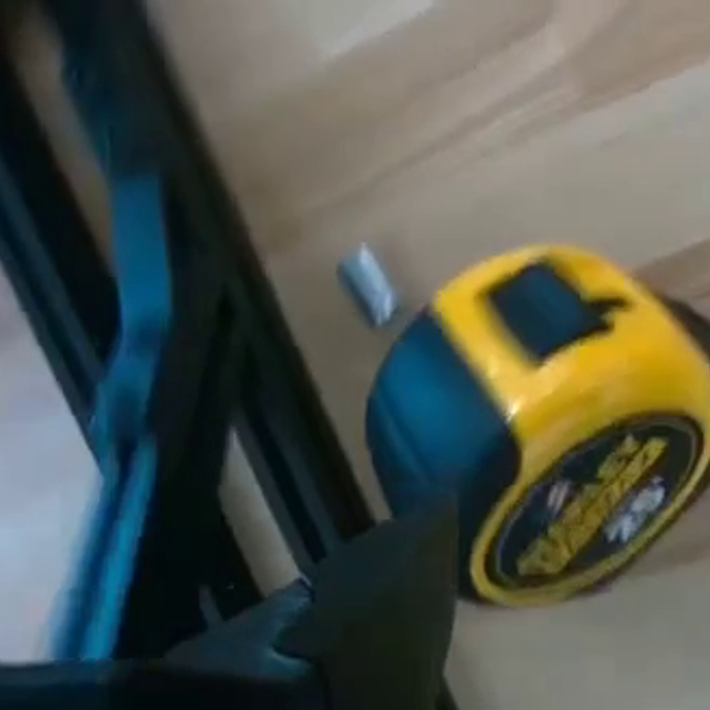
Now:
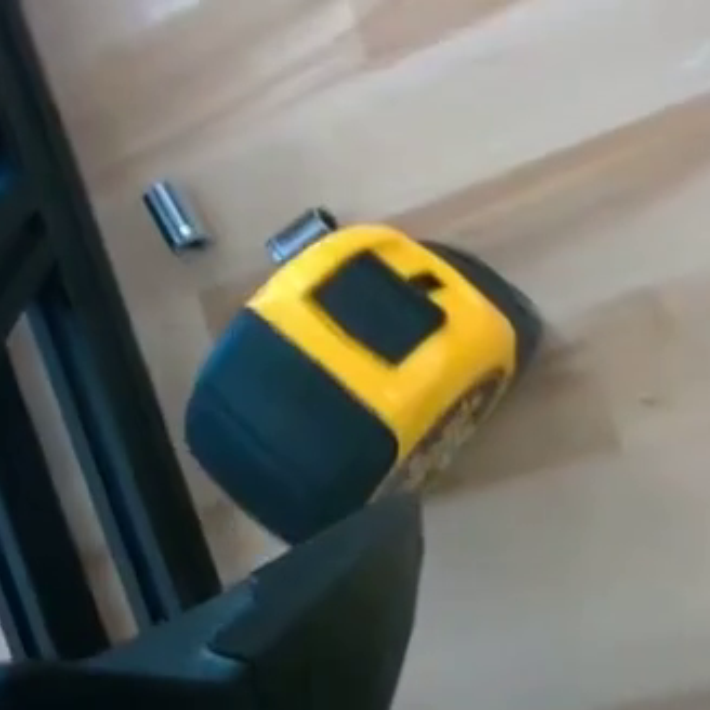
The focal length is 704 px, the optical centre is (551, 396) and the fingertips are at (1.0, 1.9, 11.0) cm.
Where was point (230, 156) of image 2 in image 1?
[429, 211]
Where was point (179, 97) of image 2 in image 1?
[365, 145]
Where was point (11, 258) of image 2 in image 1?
[211, 362]
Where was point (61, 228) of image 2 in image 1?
[247, 314]
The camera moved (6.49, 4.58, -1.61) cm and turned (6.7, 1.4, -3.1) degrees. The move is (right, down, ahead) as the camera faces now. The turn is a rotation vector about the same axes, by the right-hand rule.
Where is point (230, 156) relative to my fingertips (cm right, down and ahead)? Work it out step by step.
Match in image 1: (429, 211)
Lens distortion: small
Without the rotation = (429, 211) rotated by (-6.7, -1.4, 3.1) degrees = (422, 290)
Shift in x = 422 − 230 = 192 px
Pixels from centre = 422 − 551 = -129 px
Depth = (focal length × move right − pixels from centre × move ahead) / shift = (704 × 6.49 − (-129) × (-1.61)) / 192 = (4568.96 − 207.69) / 192 = 4361.27 / 192 = 22.7 cm
Right of the camera ≈ -10.5 cm
Down from the camera ≈ -7.8 cm
Offset = (right, down, depth) − fingertips = (-10.5, -7.8, 22.7) − (1.0, 1.9, 11.0) = (-11.5, -9.7, 11.7) cm
Is that point where the fingertips would close? no
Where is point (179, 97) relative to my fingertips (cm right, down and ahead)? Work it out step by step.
Match in image 1: (365, 145)
Lens distortion: small
Without the rotation = (365, 145) rotated by (-6.7, -1.4, 3.1) degrees = (365, 223)
Shift in x = 365 − 179 = 186 px
Pixels from centre = 365 − 551 = -186 px
Depth = (focal length × move right − pixels from centre × move ahead) / shift = (704 × 6.49 − (-186) × (-1.61)) / 186 = (4568.96 − 299.46) / 186 = 4269.5 / 186 = 23.0 cm
Right of the camera ≈ -12.3 cm
Down from the camera ≈ -9.9 cm
Offset = (right, down, depth) − fingertips = (-12.3, -9.9, 23.0) − (1.0, 1.9, 11.0) = (-13.3, -11.8, 12.0) cm
Is that point where the fingertips would close? no
